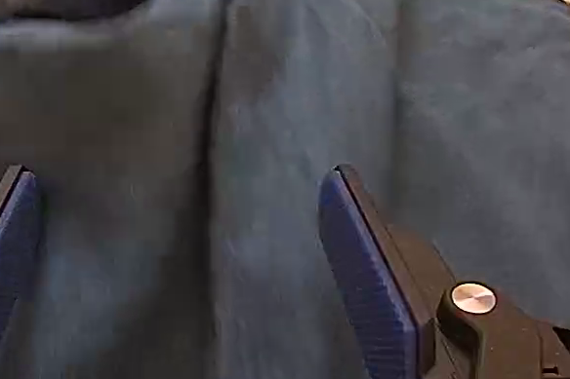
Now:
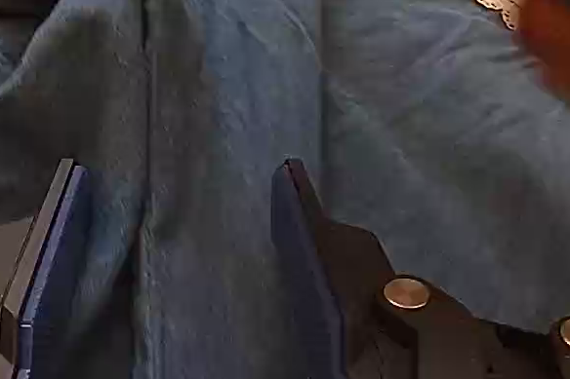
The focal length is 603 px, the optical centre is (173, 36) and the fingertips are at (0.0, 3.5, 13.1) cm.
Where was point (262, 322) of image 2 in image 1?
[326, 318]
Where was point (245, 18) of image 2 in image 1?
[321, 19]
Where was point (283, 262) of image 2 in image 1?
[334, 265]
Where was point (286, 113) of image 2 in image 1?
[356, 114]
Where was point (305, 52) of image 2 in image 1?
[378, 52]
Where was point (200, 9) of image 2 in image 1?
[277, 12]
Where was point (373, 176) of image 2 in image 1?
[440, 175]
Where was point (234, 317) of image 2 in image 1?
[301, 313]
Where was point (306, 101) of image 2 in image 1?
[377, 102]
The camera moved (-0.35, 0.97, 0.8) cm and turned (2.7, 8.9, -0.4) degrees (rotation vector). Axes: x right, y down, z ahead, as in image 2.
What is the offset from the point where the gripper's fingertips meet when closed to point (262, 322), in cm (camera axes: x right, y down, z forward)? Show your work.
Same point in image 1: (326, 318)
Lens distortion: too large to triangulate
Depth by eye: about 11.2 cm
Right of the camera: about 1.8 cm
Down from the camera: about 5.8 cm
From the fingertips = (right, down, depth) - fingertips = (1.8, 5.8, 11.2) - (0.0, 3.5, 13.1) = (1.8, 2.3, -1.9) cm
Between the fingers? maybe
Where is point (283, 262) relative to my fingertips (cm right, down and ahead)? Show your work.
Same point in image 1: (334, 265)
Lens distortion: too large to triangulate
Depth by eye: about 10.8 cm
Right of the camera: about 2.1 cm
Down from the camera: about 4.3 cm
From the fingertips = (right, down, depth) - fingertips = (2.1, 4.3, 10.8) - (0.0, 3.5, 13.1) = (2.1, 0.8, -2.3) cm
Between the fingers? maybe
